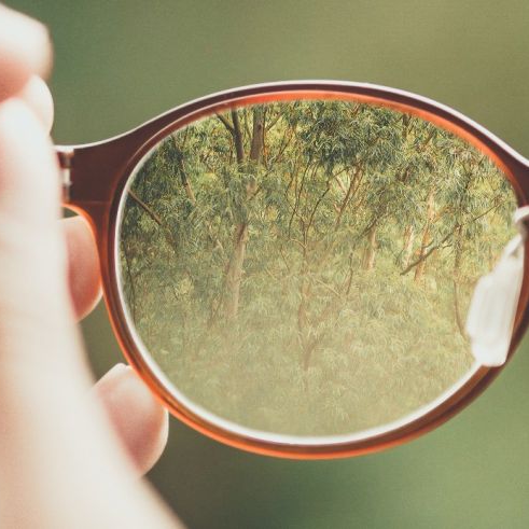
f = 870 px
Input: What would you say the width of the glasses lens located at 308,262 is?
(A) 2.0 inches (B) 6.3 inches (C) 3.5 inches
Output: (A)
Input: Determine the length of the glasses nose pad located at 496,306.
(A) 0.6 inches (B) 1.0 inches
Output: (A)
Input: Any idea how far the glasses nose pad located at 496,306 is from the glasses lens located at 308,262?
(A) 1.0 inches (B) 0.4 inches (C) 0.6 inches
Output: (A)
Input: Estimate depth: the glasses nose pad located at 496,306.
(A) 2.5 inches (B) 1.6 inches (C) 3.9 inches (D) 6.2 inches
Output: (C)
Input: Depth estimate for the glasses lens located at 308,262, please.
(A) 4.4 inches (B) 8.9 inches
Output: (A)
